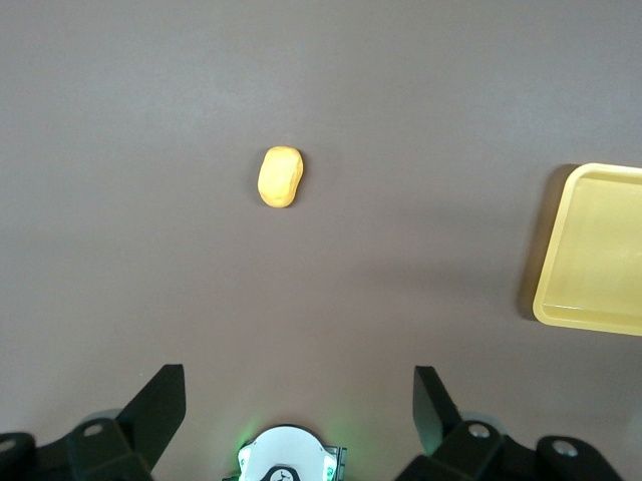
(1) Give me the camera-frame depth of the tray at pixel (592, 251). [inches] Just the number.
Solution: 24.2
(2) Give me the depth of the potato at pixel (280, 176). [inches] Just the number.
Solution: 22.6
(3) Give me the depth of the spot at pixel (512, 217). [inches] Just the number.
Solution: 24.2
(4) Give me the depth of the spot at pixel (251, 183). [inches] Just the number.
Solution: 24.7
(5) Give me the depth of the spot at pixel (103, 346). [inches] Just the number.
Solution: 28.2
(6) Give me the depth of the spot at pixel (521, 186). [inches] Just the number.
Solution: 23.7
